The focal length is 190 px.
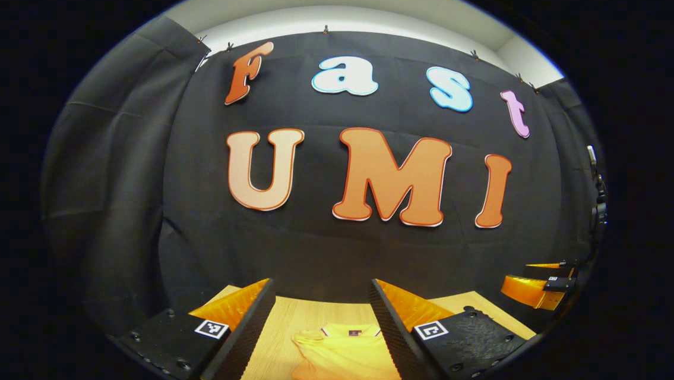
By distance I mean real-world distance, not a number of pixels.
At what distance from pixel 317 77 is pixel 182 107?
1.945 ft

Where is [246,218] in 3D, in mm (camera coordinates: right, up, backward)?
(-328, -114, -625)

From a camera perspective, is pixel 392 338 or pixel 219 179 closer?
pixel 392 338

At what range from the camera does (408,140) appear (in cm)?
56.5

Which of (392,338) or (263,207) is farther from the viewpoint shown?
(263,207)

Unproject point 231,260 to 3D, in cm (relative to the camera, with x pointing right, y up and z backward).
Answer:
(-43.2, -32.6, -64.4)

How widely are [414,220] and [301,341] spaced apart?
54.9 cm

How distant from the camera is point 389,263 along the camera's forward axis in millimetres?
596

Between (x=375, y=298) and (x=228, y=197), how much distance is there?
0.68 metres

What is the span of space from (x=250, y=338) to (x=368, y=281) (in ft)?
2.06

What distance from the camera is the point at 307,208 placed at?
0.61m

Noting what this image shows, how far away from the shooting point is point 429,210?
0.56 m

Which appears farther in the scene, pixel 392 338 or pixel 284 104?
pixel 284 104

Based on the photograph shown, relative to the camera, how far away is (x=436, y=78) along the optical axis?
53.0 centimetres

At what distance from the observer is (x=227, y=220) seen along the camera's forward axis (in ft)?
2.10

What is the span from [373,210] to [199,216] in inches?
25.74

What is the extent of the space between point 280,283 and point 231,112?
0.79m

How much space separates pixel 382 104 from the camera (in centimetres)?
57.4

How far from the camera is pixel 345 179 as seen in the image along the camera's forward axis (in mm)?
597

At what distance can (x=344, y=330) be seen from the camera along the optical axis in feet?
1.45

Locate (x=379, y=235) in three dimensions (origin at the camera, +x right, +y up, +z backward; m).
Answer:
(0.139, -0.167, -0.593)
